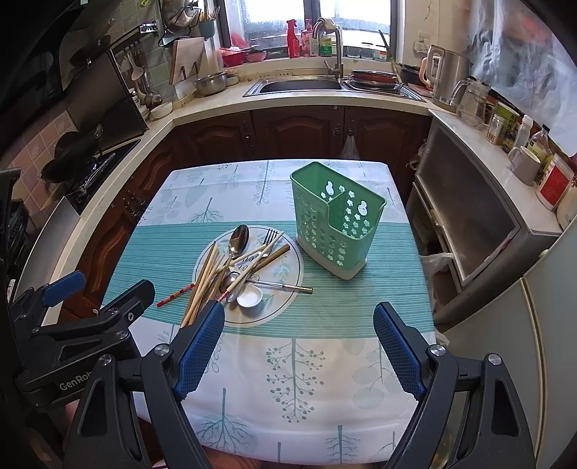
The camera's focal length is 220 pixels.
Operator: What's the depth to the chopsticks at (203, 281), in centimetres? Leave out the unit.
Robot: 35.8
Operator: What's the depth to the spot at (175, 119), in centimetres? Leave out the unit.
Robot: 71.3
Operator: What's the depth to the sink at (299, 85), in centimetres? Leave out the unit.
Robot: 85.8
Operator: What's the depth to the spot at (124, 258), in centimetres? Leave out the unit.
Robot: 41.7
